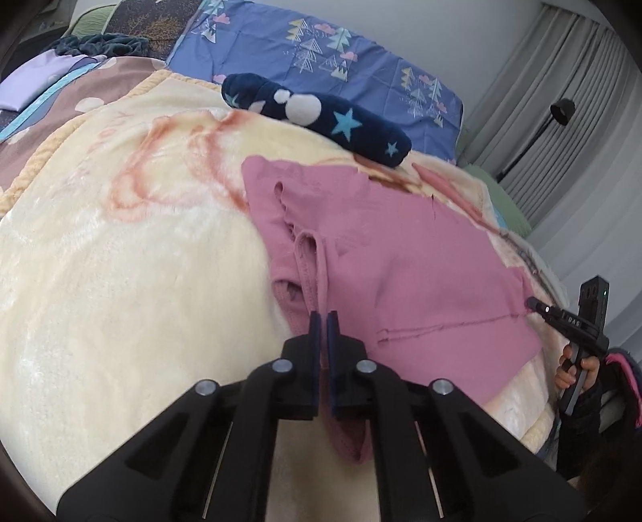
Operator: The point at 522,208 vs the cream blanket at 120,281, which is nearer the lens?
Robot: cream blanket at 120,281
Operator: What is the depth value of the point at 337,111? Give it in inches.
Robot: 14.7
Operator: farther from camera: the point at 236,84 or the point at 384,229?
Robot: point at 236,84
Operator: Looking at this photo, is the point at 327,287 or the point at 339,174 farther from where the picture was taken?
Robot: point at 339,174
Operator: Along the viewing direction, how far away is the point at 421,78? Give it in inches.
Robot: 38.5
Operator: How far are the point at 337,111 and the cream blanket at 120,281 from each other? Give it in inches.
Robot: 15.8
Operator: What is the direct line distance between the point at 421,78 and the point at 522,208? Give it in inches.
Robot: 35.0
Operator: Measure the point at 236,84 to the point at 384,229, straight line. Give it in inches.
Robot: 14.1
